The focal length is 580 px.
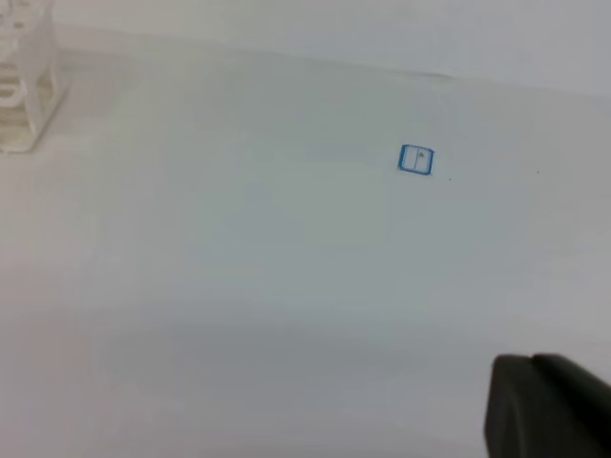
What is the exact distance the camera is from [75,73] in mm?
396

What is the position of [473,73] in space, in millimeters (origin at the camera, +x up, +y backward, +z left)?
(140, -476, -145)

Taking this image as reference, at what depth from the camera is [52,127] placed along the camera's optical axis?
13.68 inches

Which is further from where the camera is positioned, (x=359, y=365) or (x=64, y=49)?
(x=64, y=49)

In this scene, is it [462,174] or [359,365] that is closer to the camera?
[359,365]

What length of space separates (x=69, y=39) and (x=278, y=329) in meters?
0.30

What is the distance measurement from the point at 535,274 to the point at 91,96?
29.0 cm

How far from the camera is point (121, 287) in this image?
0.27 meters

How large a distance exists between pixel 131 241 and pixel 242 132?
0.399 ft

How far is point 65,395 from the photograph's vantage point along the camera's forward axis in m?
0.22

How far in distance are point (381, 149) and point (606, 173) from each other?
158mm

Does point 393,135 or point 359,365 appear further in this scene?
point 393,135

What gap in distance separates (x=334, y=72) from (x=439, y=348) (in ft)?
0.86

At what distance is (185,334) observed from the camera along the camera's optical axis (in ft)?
0.82

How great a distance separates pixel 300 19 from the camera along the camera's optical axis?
1.476 ft

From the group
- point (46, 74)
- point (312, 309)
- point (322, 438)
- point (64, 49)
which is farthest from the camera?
point (64, 49)

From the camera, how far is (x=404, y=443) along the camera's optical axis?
0.23 metres

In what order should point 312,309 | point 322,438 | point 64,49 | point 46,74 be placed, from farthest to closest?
point 64,49, point 46,74, point 312,309, point 322,438

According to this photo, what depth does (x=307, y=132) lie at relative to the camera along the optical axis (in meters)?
0.39

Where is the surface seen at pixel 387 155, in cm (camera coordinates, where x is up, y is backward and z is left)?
(5.9, -37.8, -6.0)

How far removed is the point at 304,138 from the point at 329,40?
12.5 cm

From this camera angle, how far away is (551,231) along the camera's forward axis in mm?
344

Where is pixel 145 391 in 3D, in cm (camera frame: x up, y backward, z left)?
(-5.7, -22.9, 5.9)
